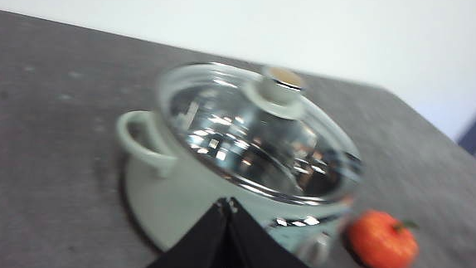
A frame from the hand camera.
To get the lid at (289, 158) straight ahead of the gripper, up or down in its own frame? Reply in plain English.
In gripper coordinates, pointing straight at the lid at (289, 158) requires the gripper to move down.

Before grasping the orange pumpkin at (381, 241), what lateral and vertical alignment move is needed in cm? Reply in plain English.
Move 19.2 cm right and 21.6 cm down to align with the orange pumpkin at (381, 241).

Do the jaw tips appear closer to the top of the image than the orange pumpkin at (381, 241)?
Yes.

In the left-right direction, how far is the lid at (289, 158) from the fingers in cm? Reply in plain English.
Close to 8.3 cm right.

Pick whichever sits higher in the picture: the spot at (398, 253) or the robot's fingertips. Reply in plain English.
The robot's fingertips are higher in the picture.

